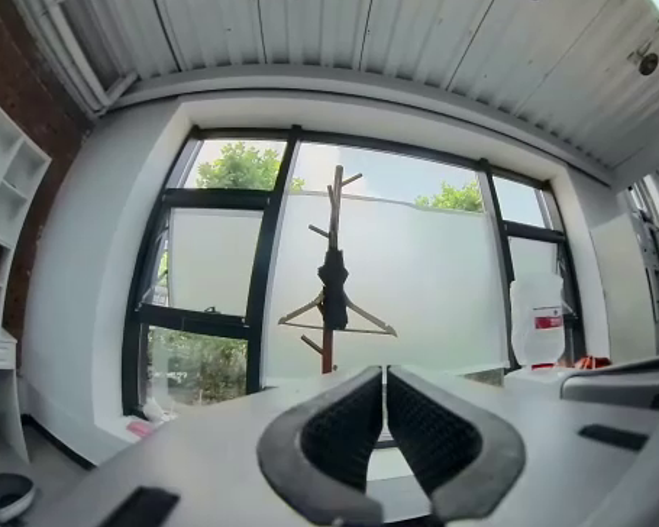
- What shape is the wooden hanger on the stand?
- Roughly triangular
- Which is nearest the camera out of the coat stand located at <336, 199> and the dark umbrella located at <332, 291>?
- the dark umbrella
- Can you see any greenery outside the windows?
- Yes, there are leafy green plants outside.
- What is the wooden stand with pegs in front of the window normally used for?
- Hanging coats and other clothes
